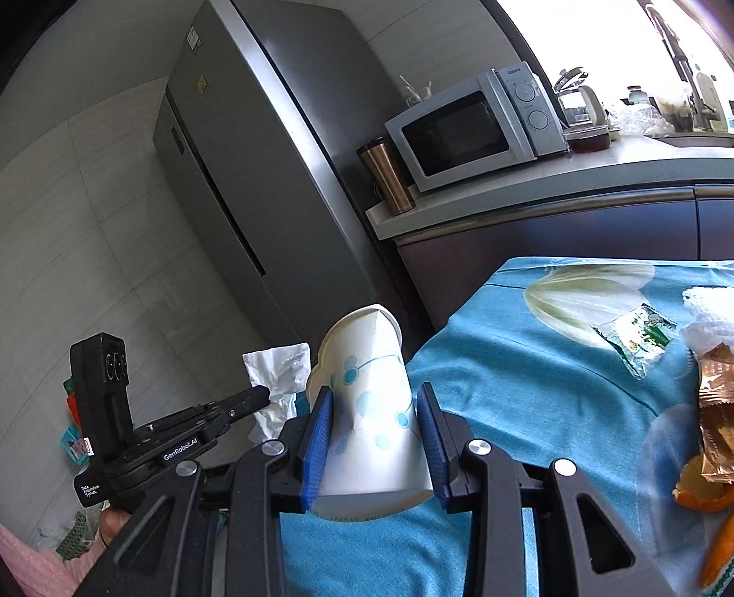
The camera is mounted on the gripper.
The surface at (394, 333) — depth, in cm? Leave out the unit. 14.1
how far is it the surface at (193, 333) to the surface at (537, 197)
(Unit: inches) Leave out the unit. 56.8
